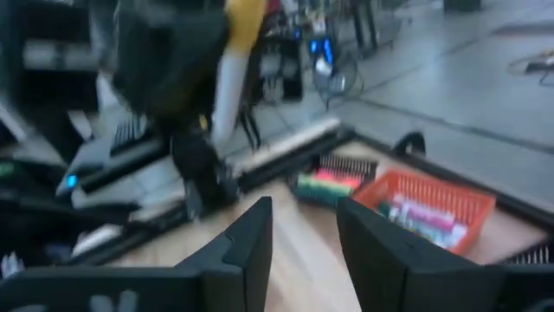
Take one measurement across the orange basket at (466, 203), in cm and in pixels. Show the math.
Physical size ≈ 15.3 cm
Edges: (382, 176), (481, 229)
Size in the image = √((481 - 382)² + (229 - 176)²) = 112 px
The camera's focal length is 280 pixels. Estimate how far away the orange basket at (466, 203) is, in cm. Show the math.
Distance from the camera = focal length · physical size / size in the image = 280 · 15.3 / 112 = 38.2 cm
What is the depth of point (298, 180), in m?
0.552
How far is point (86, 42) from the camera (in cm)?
16.2
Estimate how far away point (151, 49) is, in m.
0.159
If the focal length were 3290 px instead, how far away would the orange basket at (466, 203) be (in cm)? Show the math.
Distance from the camera = focal length · physical size / size in the image = 3290 · 15.3 / 112 = 449.4 cm
